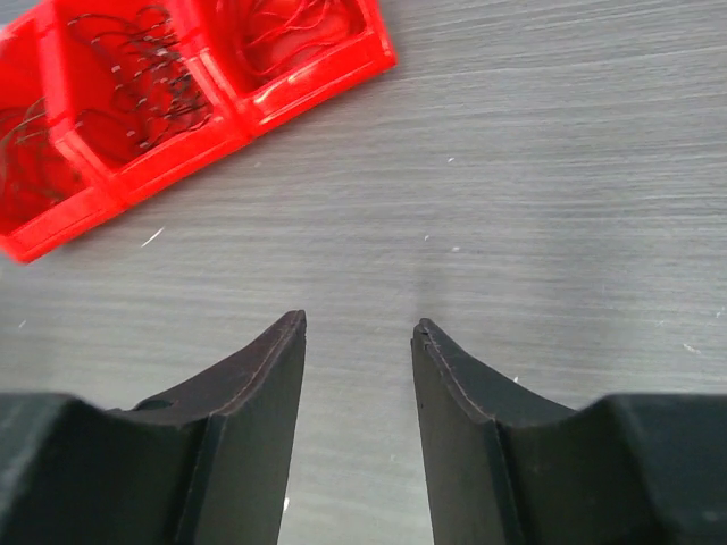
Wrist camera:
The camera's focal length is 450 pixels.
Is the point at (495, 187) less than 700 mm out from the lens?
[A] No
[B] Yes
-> B
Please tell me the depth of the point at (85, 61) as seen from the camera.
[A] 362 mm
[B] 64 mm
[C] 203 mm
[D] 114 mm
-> A
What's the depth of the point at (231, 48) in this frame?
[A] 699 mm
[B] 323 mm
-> B
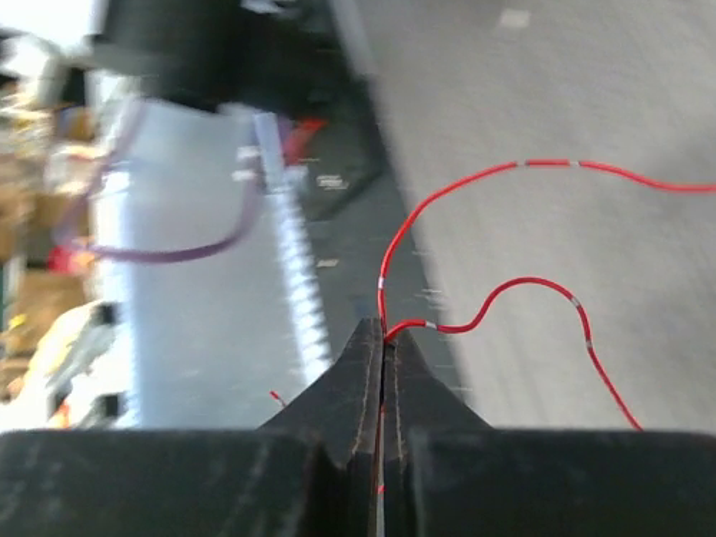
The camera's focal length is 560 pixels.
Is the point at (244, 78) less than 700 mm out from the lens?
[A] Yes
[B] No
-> A
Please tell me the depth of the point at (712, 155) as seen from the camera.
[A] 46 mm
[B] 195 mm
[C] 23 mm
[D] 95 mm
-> B
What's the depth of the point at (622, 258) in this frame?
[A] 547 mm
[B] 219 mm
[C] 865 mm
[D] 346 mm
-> B
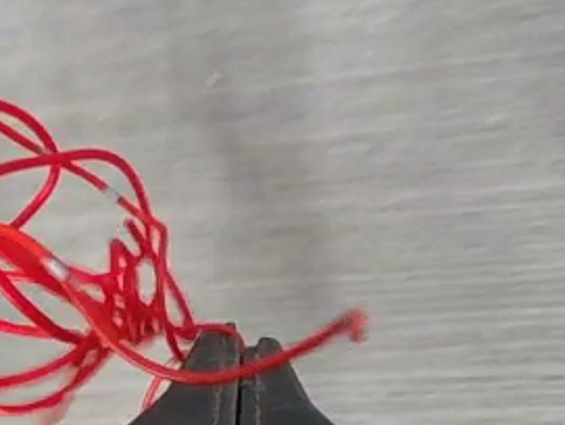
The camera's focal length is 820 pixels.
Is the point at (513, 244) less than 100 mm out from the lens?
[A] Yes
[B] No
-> B
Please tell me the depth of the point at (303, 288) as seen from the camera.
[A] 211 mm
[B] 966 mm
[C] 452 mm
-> A
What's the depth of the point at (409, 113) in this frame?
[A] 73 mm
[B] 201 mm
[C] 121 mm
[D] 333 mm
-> B
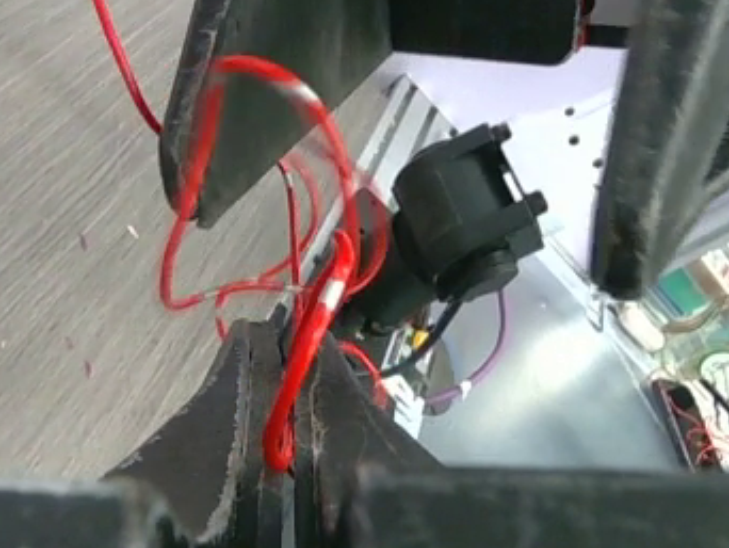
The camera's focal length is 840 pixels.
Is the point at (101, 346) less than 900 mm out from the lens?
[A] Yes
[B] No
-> A
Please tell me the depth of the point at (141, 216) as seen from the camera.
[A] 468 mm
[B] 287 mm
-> A
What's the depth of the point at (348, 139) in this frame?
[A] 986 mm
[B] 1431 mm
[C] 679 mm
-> C
